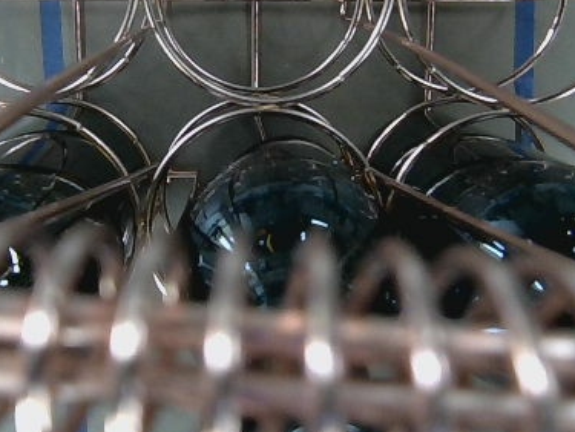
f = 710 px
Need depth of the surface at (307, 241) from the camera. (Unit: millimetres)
205 mm.
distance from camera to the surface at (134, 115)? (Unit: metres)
0.354 m.
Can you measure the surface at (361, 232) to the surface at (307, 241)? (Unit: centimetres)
1.9 cm.
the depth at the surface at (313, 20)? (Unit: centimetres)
35.1 cm.
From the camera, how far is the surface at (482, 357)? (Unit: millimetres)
123 mm.
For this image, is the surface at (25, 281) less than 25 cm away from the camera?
Yes.
